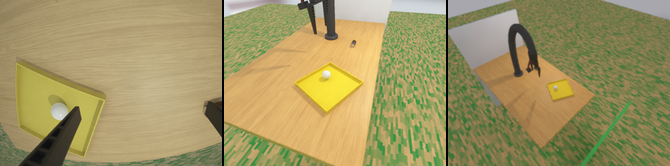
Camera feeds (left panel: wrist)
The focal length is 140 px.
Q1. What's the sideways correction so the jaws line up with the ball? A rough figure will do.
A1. 6 in left

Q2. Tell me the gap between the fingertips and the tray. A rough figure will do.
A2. 9 in

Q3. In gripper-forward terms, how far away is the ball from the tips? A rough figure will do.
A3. 4 in

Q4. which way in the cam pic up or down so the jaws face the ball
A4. Down

